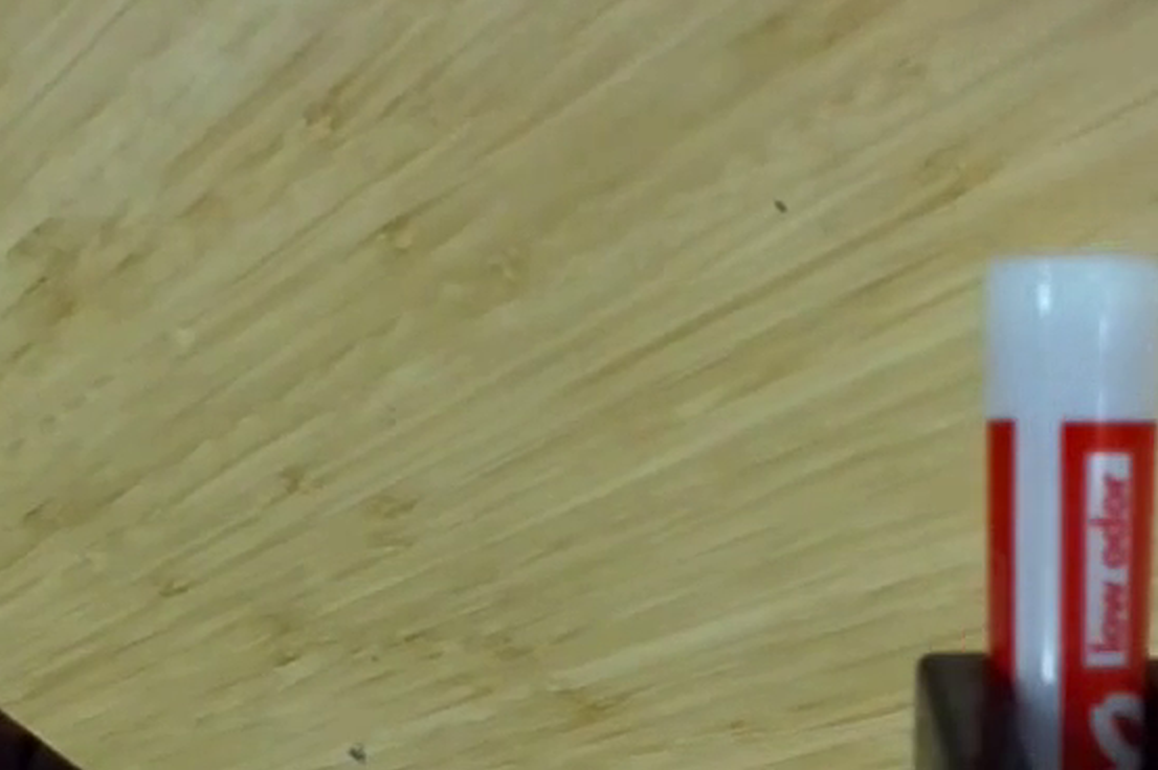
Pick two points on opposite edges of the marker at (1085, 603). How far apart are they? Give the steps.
Real size ≈ 1.6 cm
Endpoints: (989, 603), (1148, 603)
Size in pixels = 1148 − 989 = 159 px
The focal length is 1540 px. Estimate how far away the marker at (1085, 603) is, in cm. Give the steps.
Distance = focal length × real size / size in pixels = 1540 × 1.6 / 159 = 15.5 cm
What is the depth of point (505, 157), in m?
0.264
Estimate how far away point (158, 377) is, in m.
0.336
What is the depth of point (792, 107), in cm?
24.0
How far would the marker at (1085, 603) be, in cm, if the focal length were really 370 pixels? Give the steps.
Distance = focal length × real size / size in pixels = 370 × 1.6 / 159 = 3.7 cm
